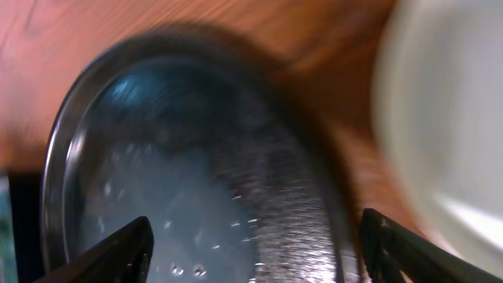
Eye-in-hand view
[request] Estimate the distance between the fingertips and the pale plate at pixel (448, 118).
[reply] 11.4 cm
